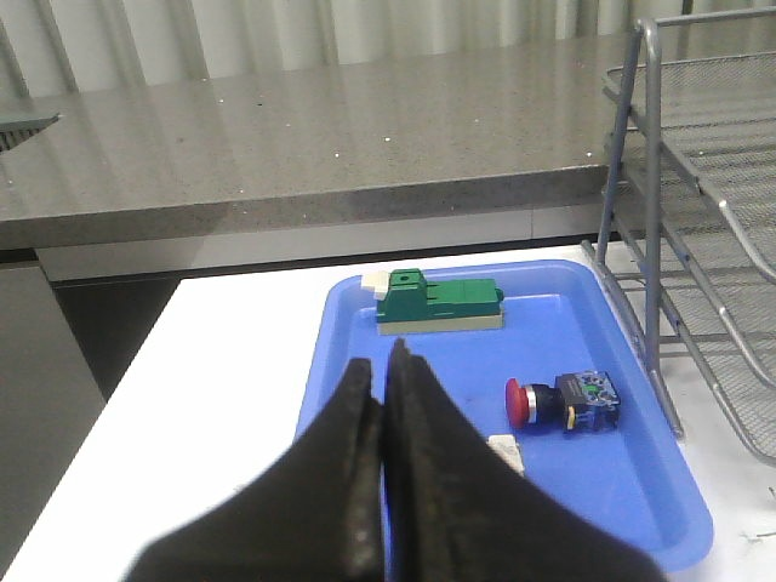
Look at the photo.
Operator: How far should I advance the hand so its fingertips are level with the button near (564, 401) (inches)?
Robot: The button near (564, 401) is 10.6 in ahead.
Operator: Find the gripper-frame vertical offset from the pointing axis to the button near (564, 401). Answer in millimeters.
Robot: You'd move 169 mm down.
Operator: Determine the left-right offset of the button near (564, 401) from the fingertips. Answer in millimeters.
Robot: That's 130 mm right.
